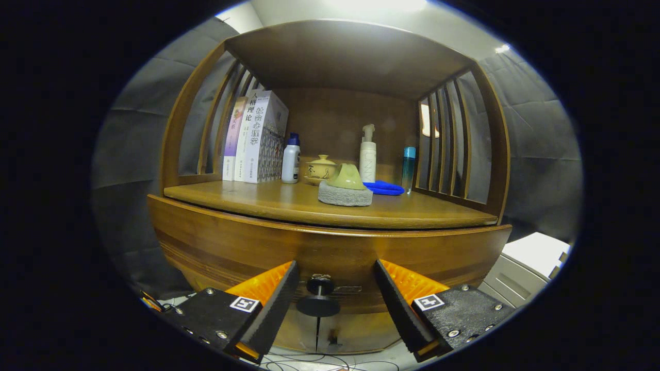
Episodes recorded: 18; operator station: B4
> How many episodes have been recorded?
18 episodes
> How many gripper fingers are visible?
There are two gripper fingers.
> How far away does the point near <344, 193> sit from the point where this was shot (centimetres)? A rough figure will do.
21
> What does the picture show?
A wide-angle view of a wooden cabinet with books, bottles and other small items on its shelf, with a gripper in front of it.
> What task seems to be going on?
Possibly opening the cabinet's drawer
